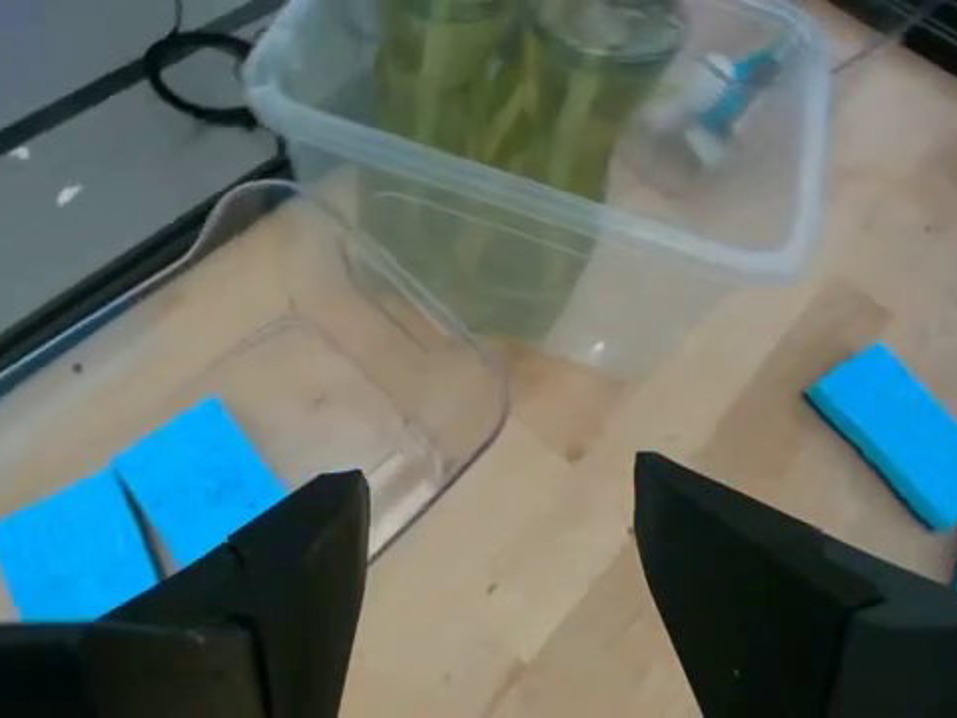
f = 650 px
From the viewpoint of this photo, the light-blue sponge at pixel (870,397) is 38.8 cm away.
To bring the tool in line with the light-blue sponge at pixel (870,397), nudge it right.
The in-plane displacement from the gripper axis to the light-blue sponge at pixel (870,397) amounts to 25.4 cm to the right and 9.5 cm down.
